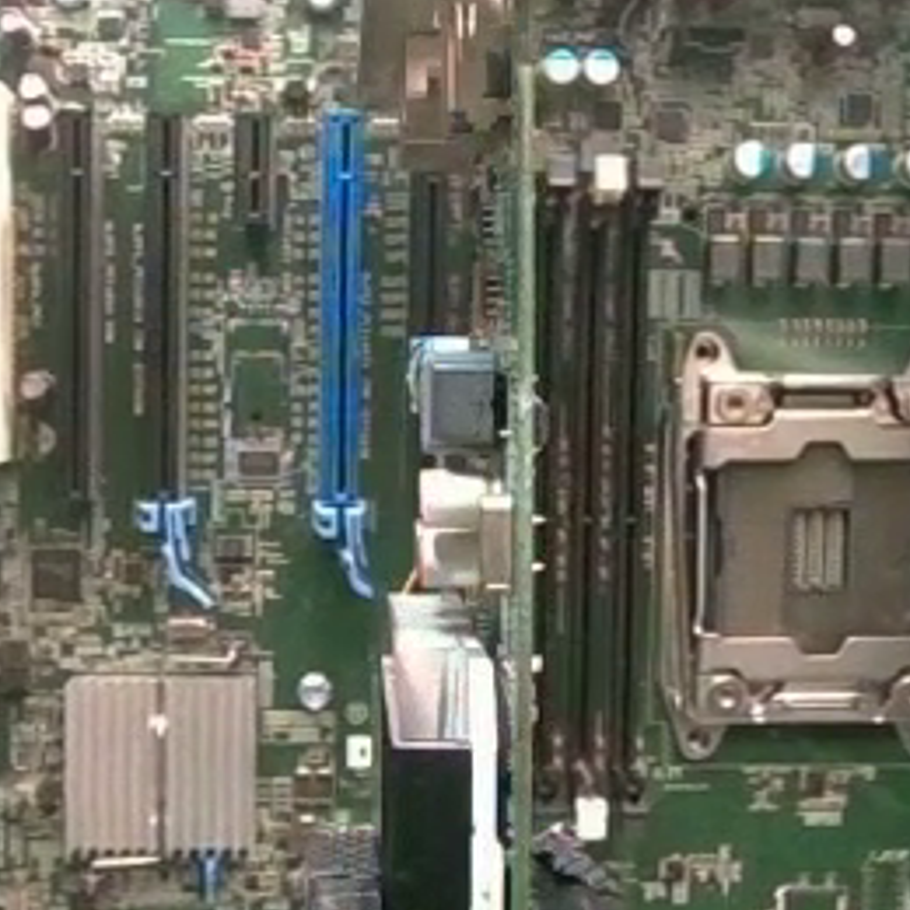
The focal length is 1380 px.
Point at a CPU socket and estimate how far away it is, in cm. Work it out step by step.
Pixel: (817, 491)
Endpoints: (811, 724), (818, 375)
Apparent size = sqrt((818 - 811)^2 + (724 - 375)^2) = 349 px
Actual size ≈ 8.5 cm
Distance from the camera = focal length * actual size / apparent size = 1380 * 8.5 / 349 = 33.6 cm
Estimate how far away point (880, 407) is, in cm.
33.1
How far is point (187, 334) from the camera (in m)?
0.326
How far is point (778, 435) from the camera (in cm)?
32.8
